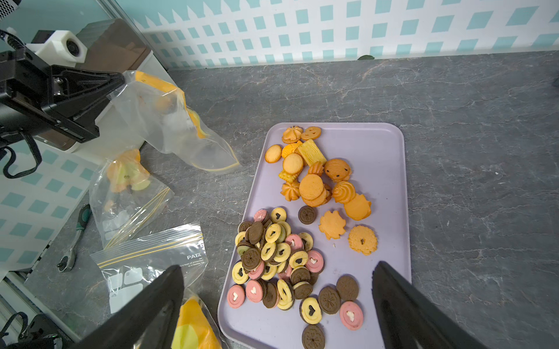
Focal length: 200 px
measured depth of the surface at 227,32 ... 23.6 inches
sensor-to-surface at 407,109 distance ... 15.6 inches
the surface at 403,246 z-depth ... 11.4 inches
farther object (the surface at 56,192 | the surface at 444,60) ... The surface at 56,192
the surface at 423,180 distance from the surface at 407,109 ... 5.8 inches
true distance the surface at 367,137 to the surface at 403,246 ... 7.6 inches
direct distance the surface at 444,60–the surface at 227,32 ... 22.3 inches
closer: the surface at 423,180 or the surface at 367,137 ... The surface at 423,180
